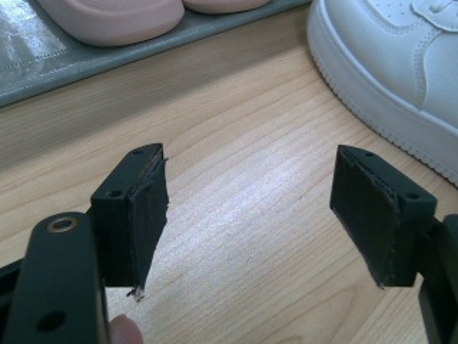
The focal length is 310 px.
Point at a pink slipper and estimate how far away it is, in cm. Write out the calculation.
Pixel: (106, 23)
Endpoints: (57, 22), (176, 22)
Span in the image = 176 - 57 = 119 px
Actual span ≈ 7.9 cm
Depth = focal length · actual span / span in the image = 310 · 7.9 / 119 = 20.6 cm
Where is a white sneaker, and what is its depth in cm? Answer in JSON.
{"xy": [425, 60], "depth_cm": 17.7}
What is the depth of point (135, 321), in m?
0.14
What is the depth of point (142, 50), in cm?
21.8
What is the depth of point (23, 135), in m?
0.18
